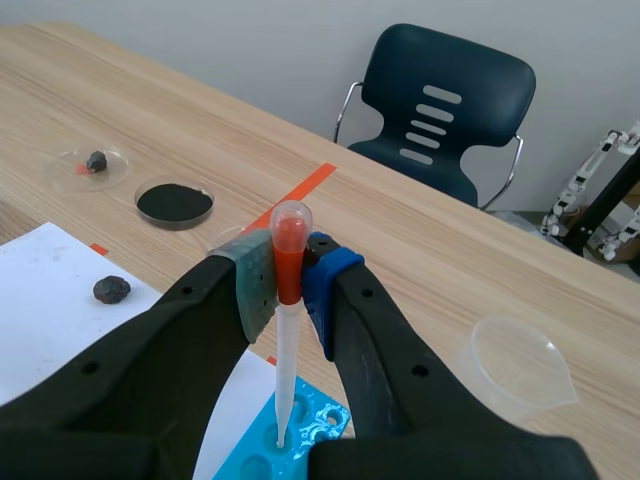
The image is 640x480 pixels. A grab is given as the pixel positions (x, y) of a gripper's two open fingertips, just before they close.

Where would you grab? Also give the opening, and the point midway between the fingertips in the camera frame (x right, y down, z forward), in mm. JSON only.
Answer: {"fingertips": [[81, 173], [110, 162]], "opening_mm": 38, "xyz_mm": [-281, -86, 474]}

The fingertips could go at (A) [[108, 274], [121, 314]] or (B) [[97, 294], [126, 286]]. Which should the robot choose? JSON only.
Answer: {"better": "A", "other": "too_narrow"}

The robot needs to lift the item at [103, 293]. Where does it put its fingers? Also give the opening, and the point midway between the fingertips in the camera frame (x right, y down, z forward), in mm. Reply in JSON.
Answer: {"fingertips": [[105, 271], [119, 319]], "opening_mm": 59, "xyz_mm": [-196, 52, 355]}

